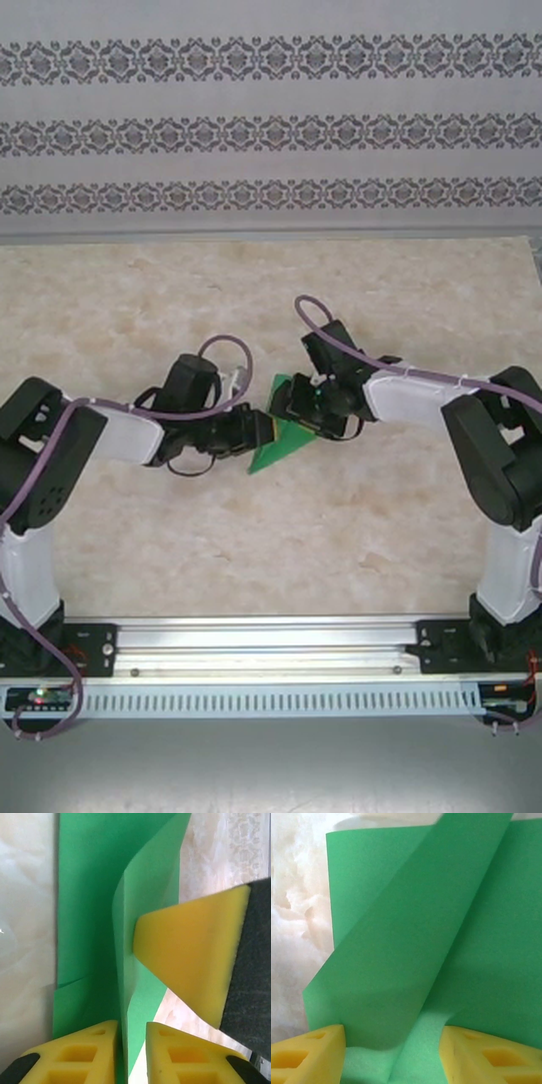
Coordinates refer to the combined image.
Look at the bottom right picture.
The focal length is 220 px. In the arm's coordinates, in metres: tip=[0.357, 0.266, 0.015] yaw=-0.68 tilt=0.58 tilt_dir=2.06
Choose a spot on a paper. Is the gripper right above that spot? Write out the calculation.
Paper: pixel (484, 926)
Spot straight below the gripper: (401, 1029)
Error right in the picture ≈ 0.030 m
Error up in the picture ≈ 0.047 m
Picture right, in the arm's axes = (cos(yaw), sin(yaw)) = (cos(-0.68), sin(-0.68)) = (0.778, -0.629)
Picture up, in the arm's axes = (-sin(yaw), cos(yaw)) = (0.629, 0.778)
Move = error right × picture right + error up × picture up = 0.030 × (0.778, -0.629) + 0.047 × (0.629, 0.778) = (0.053, 0.018) m
New position = tip + move = (0.357, 0.266) + (0.053, 0.018) = (0.410, 0.284) m
Distance to move = √(0.053² + 0.018²) = 0.056 m
Lined up (within 0.02 m)? 0.056 ≥ 0.02, so no
